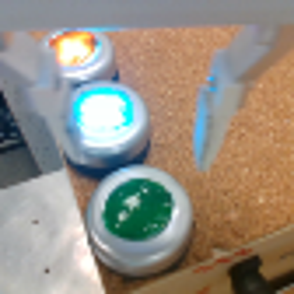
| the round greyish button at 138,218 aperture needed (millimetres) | 62 |
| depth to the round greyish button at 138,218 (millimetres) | 222 |
